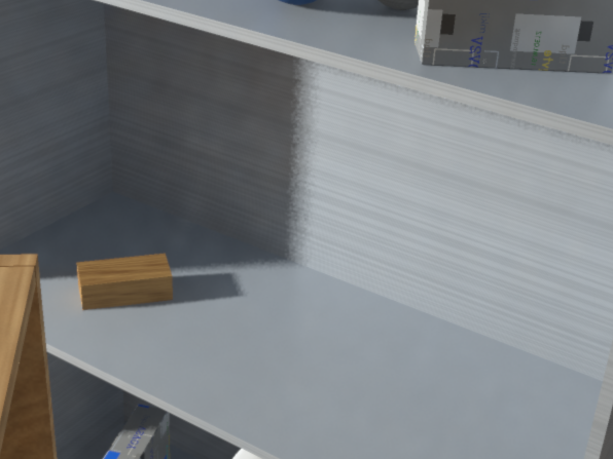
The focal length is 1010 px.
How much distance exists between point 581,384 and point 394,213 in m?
0.171

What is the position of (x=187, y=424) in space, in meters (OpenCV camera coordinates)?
(-0.109, 0.180, 0.932)

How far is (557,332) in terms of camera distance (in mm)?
667

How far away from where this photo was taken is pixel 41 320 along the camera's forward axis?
488 mm

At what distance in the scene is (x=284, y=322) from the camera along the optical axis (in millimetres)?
704

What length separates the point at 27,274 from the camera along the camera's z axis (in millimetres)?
462

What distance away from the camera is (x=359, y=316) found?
2.345 ft

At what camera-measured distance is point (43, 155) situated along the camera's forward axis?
77.7 cm

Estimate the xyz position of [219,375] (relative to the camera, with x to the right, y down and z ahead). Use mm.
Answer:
(-56, 94, 650)

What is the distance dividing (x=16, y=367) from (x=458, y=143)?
0.341 metres

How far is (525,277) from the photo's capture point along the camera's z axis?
0.664 m

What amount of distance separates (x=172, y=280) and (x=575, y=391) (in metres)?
0.286

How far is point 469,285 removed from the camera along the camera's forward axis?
2.271ft

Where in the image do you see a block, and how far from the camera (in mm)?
(124,281), 704 mm

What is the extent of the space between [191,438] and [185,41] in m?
0.384
